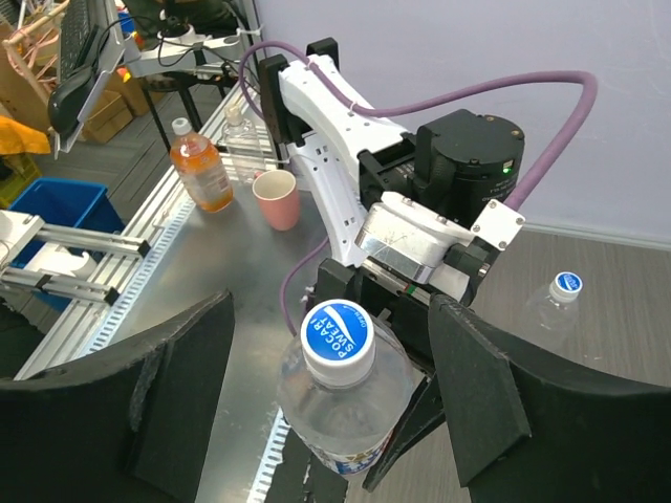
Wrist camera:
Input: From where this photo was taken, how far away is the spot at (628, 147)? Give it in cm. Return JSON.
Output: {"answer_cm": 67.9}
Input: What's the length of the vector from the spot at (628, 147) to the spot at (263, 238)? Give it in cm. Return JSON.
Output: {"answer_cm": 67.2}
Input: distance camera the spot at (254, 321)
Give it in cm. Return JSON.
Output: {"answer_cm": 72.5}
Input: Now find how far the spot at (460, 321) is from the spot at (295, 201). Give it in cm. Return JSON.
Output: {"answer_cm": 69.7}
